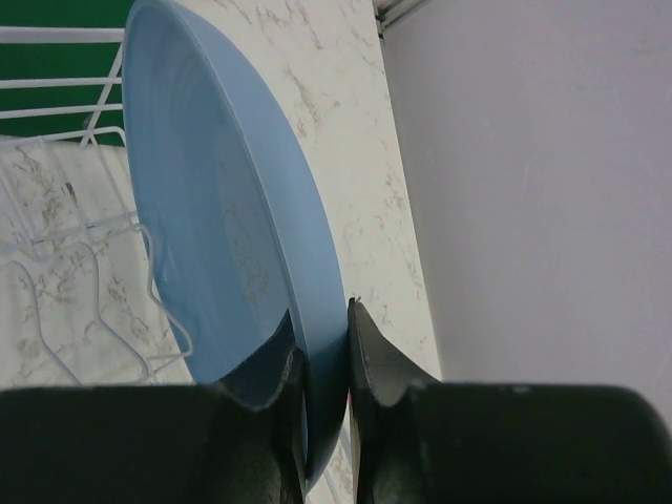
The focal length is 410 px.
the spot at pixel (572, 225) z distance from camera = 489 mm.
the spot at pixel (261, 66) to the spot at pixel (572, 225) dist = 401 mm.
distance the spot at pixel (668, 231) to the spot at pixel (427, 317) = 279 mm.
farther of the spot at pixel (431, 456) and the spot at pixel (662, 198) = The spot at pixel (662, 198).
the spot at pixel (427, 317) observed depth = 550 mm.
